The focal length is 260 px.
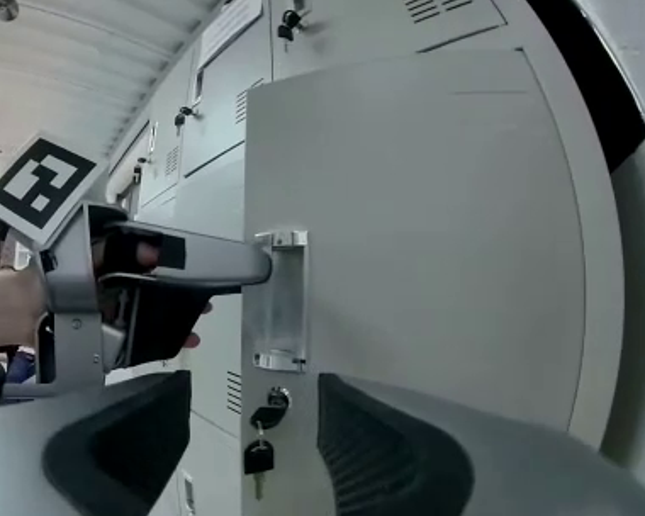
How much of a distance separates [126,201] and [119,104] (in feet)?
6.005

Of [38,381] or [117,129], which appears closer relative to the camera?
[38,381]

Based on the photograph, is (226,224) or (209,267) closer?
(209,267)

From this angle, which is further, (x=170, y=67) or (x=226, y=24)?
(x=170, y=67)

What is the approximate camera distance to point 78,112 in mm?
1604

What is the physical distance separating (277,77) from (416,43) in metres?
0.202

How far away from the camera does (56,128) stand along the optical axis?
5.401 feet

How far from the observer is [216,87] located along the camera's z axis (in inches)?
16.42

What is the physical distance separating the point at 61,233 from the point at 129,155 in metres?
3.147

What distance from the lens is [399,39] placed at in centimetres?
22.5

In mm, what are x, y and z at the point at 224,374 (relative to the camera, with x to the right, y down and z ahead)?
(-137, 176, 342)

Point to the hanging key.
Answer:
[258,457]

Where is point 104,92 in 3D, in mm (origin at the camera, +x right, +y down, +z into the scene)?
(-1907, -1560, 1510)

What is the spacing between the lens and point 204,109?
0.436m

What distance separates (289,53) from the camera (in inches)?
12.24

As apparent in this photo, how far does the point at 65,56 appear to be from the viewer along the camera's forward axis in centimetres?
97.3

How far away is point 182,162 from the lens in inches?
18.72

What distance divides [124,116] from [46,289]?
303.3 centimetres
